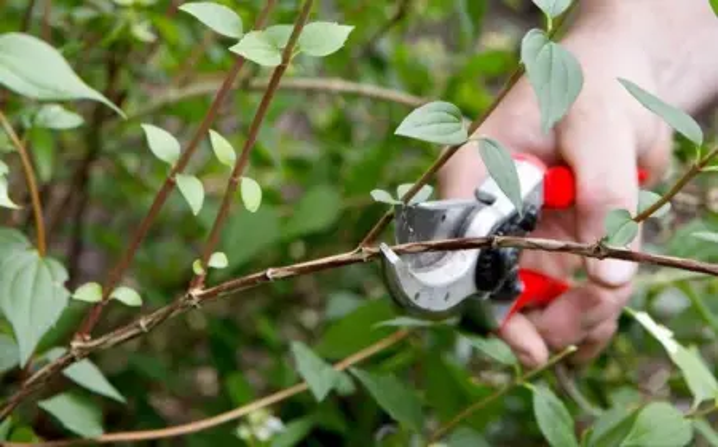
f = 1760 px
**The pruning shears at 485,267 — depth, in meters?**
0.875

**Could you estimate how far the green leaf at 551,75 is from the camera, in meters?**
0.694

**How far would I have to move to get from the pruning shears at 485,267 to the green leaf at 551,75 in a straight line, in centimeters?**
19.8

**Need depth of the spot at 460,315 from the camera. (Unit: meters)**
0.902

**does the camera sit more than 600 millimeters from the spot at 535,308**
Yes.

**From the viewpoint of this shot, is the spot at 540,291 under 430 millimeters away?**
No.

